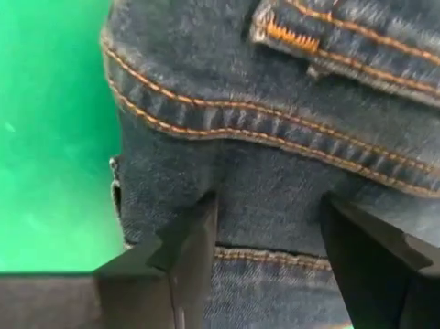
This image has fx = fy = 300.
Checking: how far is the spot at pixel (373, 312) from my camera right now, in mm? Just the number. 71
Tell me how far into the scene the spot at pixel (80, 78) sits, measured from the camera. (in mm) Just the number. 93
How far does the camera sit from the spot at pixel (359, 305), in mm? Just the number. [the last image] 79
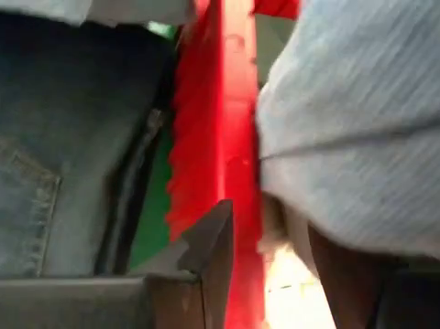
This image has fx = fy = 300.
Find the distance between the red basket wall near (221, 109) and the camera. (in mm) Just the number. 132
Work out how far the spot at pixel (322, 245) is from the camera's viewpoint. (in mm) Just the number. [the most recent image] 88
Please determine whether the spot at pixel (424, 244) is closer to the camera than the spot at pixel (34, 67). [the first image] Yep
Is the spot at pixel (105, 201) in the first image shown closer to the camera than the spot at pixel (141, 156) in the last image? Yep
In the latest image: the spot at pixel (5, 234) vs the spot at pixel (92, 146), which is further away spot at pixel (92, 146)
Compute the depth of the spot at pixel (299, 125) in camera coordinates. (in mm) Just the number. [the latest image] 95
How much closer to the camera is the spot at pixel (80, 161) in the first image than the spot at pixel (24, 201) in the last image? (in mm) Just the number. 132
